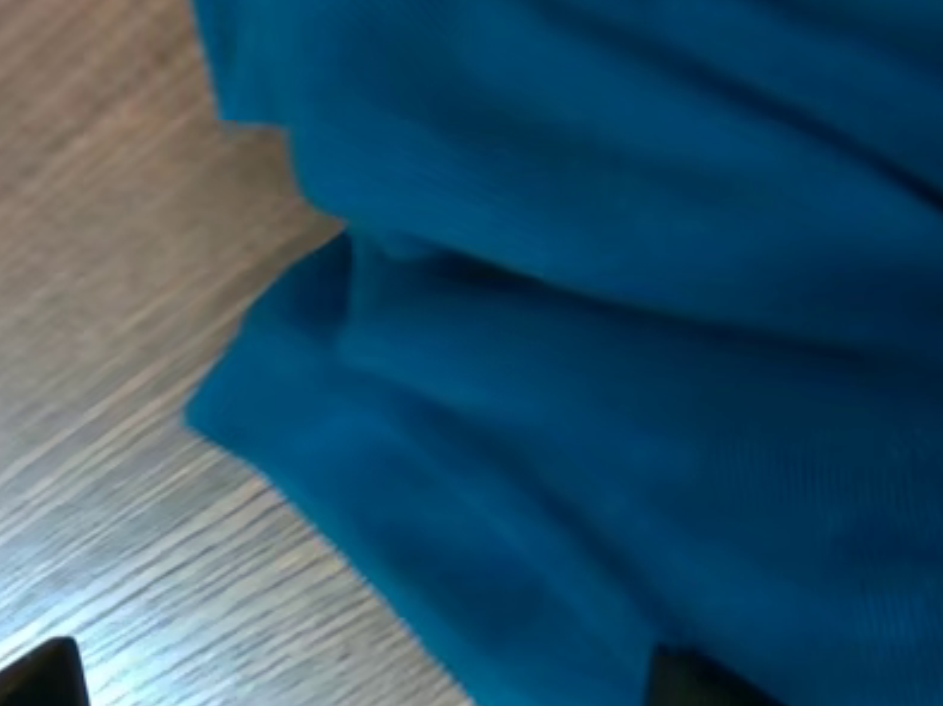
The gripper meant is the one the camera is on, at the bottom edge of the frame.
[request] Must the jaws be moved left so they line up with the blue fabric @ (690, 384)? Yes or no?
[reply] No
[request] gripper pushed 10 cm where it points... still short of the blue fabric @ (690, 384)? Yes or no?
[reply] No
